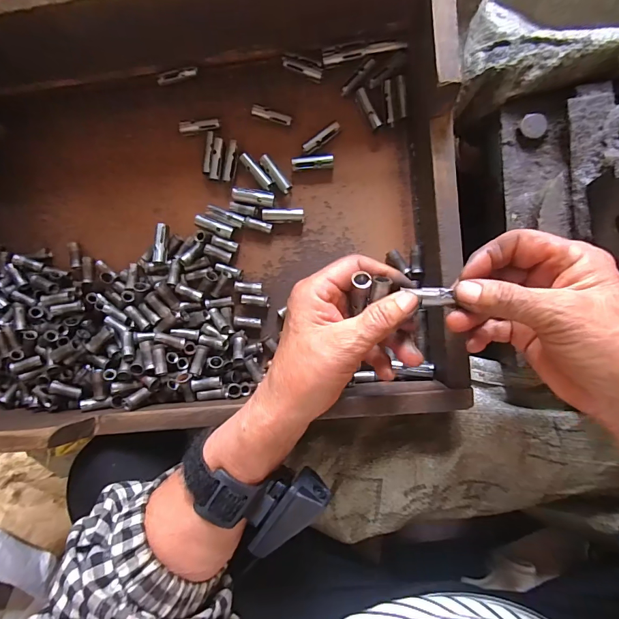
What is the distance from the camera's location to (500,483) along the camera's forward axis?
1.079 ft

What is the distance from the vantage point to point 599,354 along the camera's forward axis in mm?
201

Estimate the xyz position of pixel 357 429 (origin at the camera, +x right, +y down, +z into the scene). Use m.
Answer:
(0.045, 0.112, 0.361)

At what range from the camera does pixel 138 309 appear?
33.9 cm

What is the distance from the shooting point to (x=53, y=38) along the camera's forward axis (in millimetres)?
338

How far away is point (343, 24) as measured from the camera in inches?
12.90

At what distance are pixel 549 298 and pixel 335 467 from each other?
22.9cm

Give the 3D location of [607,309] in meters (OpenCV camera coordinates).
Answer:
(0.158, 0.000, 0.206)

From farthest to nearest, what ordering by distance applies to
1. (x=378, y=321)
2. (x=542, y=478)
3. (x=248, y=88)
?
(x=248, y=88), (x=542, y=478), (x=378, y=321)

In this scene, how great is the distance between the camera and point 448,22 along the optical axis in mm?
264

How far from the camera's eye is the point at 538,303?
217 mm

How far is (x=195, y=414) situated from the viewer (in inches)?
12.01

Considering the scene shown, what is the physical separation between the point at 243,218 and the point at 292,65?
14.0 cm

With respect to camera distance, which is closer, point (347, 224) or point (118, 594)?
point (118, 594)

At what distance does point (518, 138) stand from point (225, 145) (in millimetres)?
242

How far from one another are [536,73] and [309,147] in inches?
7.01

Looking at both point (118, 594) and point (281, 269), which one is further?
point (281, 269)

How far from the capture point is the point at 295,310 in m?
0.25

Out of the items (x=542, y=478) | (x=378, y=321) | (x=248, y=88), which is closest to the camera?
(x=378, y=321)

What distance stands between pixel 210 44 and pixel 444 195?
0.26 meters

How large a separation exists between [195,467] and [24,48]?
0.39 metres

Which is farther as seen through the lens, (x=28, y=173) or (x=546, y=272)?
(x=28, y=173)

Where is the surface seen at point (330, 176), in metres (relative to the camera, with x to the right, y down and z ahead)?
(0.019, -0.121, 0.350)
